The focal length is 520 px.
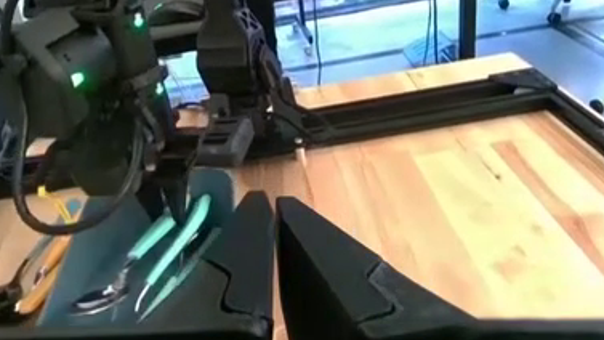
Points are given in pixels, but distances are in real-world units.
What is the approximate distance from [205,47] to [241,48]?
0.137 ft

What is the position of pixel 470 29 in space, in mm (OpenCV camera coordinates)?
(825, -701, 2647)

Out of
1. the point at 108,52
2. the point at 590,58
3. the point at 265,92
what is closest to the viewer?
the point at 108,52

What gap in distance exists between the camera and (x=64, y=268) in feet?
1.343

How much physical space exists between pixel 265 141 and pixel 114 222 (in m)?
0.232

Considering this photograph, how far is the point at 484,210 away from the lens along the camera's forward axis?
537 mm

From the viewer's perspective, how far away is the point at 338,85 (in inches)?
31.75

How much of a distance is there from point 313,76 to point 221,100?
2.261 meters

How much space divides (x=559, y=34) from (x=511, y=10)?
19.46 inches

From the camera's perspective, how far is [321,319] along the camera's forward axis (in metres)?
0.074

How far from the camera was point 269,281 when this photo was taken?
0.070 meters

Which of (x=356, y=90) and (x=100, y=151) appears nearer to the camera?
(x=100, y=151)

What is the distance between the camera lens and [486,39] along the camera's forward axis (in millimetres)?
3096

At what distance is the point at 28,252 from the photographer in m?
0.555

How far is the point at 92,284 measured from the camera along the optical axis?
1.435 ft

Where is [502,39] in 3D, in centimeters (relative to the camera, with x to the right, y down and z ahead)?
(112.9, -75.2, 306.6)

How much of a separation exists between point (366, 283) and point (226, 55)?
53.0cm

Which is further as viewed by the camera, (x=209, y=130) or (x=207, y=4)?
(x=207, y=4)

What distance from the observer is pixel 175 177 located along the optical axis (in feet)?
1.382

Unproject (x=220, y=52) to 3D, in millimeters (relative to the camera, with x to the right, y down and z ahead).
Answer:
(-93, -133, 573)

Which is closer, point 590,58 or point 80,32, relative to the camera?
point 80,32

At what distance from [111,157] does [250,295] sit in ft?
1.075

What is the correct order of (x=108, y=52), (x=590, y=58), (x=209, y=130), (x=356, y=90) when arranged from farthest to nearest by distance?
(x=590, y=58)
(x=356, y=90)
(x=209, y=130)
(x=108, y=52)
